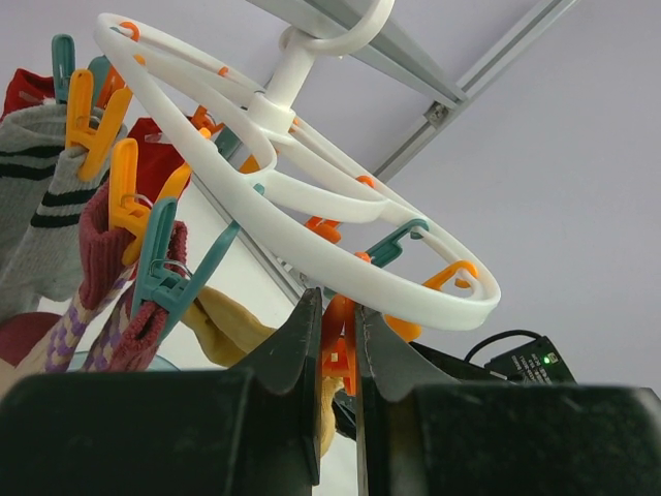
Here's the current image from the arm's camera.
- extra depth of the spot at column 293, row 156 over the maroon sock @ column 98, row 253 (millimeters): 40
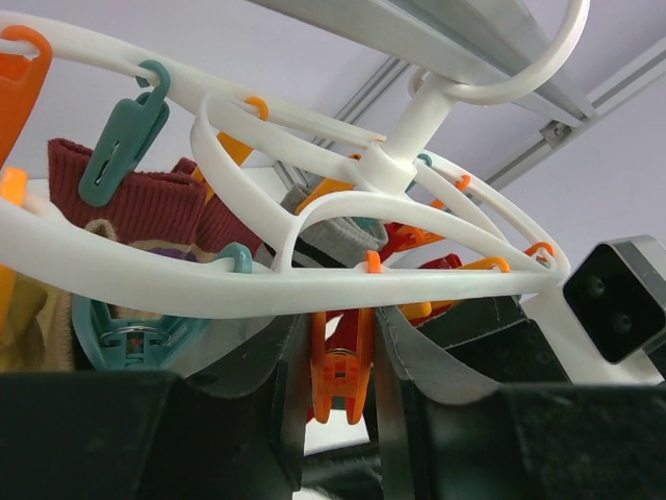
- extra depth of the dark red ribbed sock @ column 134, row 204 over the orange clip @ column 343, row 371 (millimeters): 37
